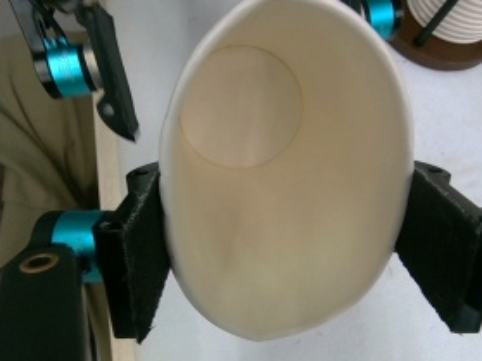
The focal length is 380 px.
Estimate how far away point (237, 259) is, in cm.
12.3
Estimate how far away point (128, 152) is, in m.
0.25
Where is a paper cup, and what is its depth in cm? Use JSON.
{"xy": [285, 173], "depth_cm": 16.1}
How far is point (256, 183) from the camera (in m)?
0.16
